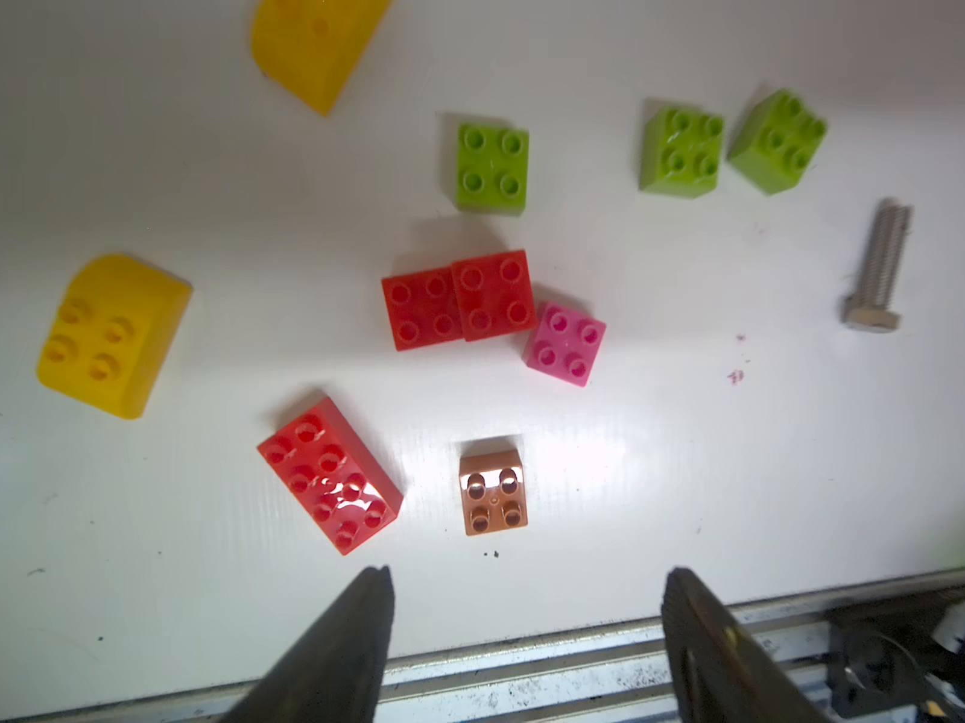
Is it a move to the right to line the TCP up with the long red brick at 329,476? No
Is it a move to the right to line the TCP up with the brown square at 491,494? No
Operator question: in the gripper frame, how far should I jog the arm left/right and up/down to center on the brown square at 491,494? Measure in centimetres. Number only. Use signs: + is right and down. -1.8, 5.7
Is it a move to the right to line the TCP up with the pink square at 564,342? Yes
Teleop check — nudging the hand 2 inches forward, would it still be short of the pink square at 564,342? Yes
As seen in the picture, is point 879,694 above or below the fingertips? Below
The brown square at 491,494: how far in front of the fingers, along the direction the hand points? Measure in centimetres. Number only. 8.7
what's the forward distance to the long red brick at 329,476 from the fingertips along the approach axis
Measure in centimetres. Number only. 7.8
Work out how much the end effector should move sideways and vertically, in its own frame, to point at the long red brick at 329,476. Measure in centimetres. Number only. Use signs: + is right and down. -9.0, 3.8
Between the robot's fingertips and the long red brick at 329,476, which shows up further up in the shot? The long red brick at 329,476
